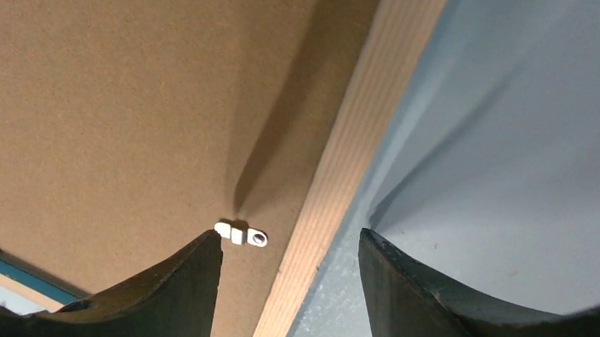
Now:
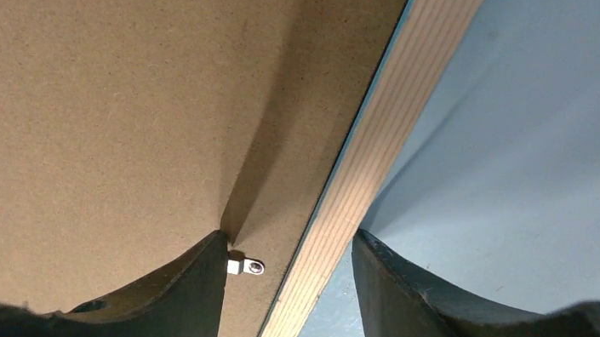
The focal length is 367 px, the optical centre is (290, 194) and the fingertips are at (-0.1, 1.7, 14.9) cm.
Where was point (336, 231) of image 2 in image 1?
[329, 213]
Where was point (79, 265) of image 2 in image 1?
[99, 231]
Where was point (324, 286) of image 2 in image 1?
[323, 257]
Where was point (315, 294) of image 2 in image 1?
[314, 265]
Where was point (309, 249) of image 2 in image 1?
[304, 227]
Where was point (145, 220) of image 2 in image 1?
[156, 187]
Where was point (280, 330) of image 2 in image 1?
[281, 303]
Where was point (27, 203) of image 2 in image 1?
[52, 170]
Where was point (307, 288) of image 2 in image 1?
[307, 259]
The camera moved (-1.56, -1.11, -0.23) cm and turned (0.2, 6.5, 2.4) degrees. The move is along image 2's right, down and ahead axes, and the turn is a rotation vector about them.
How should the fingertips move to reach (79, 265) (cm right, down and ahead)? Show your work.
Match in image 1: (99, 231)
Lens distortion: small
Without the rotation = (99, 231) rotated by (-0.2, -6.5, -2.4) degrees = (44, 244)
Disparity in x = 44 − 79 = -35 px
Pixels from centre = 44 − 290 = -246 px
Depth = (focal length × move right − pixels from centre × move ahead) ÷ disparity = (367 × (-1.56) − (-246) × (-0.23)) ÷ (-35) = (-572.52 − 56.58) ÷ (-35) = -629.1 ÷ (-35) = 18.0 cm
Right of the camera ≈ -10.5 cm
Down from the camera ≈ 3.5 cm
Offset = (right, down, depth) − fingertips = (-10.5, 3.5, 18.0) − (-0.1, 1.7, 14.9) = (-10.4, 1.8, 3.1) cm
Between the fingers? no
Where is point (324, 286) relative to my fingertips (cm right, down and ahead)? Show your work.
Match in image 1: (323, 257)
Lens distortion: small
Without the rotation = (323, 257) rotated by (-0.2, -6.5, -2.4) degrees = (284, 257)
Disparity in x = 284 − 324 = -40 px
Pixels from centre = 284 − 290 = -6 px
Depth = (focal length × move right − pixels from centre × move ahead) ÷ disparity = (367 × (-1.56) − (-6) × (-0.23)) ÷ (-40) = (-572.52 − 1.38) ÷ (-40) = -573.9 ÷ (-40) = 14.3 cm
Right of the camera = (x − centre x) × depth ÷ focal length = (324 − 290) × 14.3 ÷ 367 = 1.3 cm
Down from the camera = (y − centre y) × depth ÷ focal length = (286 − 194) × 14.3 ÷ 367 = 3.6 cm
Offset = (right, down, depth) − fingertips = (1.3, 3.6, 14.3) − (-0.1, 1.7, 14.9) = (1.4, 1.9, -0.6) cm
Between the fingers? yes
